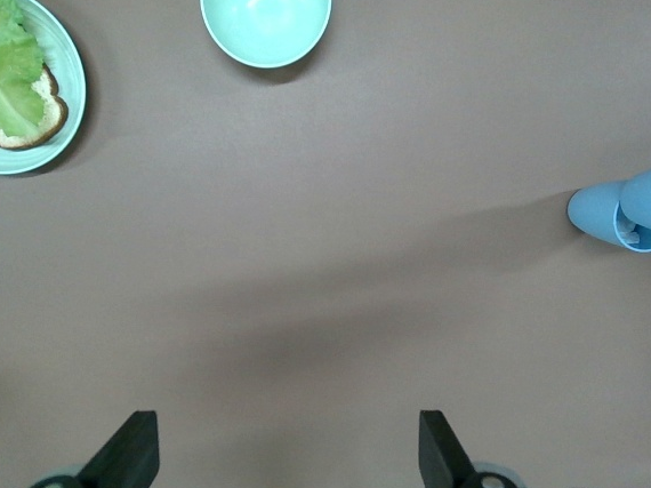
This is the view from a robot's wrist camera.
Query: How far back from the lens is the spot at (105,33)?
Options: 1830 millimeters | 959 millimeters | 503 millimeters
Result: 503 millimeters
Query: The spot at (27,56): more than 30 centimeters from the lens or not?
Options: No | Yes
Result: Yes
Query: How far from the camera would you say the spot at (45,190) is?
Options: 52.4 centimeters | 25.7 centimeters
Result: 52.4 centimeters
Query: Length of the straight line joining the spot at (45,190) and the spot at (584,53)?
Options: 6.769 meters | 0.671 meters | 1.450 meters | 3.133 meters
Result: 0.671 meters
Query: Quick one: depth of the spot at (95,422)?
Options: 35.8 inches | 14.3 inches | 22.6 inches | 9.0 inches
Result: 22.6 inches
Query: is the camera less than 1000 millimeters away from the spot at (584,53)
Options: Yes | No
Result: Yes
